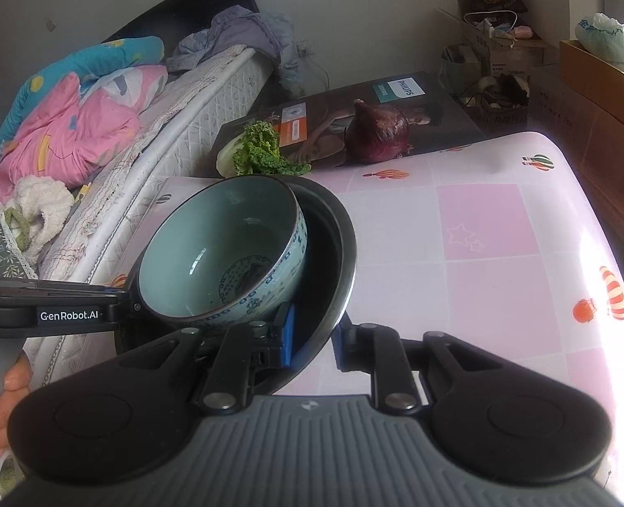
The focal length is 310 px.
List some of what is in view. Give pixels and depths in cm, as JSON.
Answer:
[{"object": "bowl", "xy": [223, 251], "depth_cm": 20.5}]

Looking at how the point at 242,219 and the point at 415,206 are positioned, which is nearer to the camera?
the point at 242,219

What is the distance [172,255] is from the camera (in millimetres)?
191

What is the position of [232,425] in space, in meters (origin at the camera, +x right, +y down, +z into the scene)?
(-0.015, 0.033, 0.051)

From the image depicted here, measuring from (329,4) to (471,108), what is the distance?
0.87 metres

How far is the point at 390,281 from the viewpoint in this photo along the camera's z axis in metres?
0.28

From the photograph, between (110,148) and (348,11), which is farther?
(348,11)

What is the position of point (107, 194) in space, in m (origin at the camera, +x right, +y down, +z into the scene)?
(-0.411, -0.114, 0.514)

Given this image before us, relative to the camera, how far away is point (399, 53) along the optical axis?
134.2cm

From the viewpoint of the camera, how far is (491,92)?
1.02m

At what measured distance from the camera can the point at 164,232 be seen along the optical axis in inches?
7.41

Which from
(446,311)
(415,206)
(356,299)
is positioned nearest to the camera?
(446,311)

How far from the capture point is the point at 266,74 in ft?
4.22

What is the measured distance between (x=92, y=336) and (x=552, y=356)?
527 mm

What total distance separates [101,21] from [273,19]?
1.23 meters

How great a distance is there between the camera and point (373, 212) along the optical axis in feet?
1.08

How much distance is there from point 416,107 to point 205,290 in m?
0.53

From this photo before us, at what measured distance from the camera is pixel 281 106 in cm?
69.6
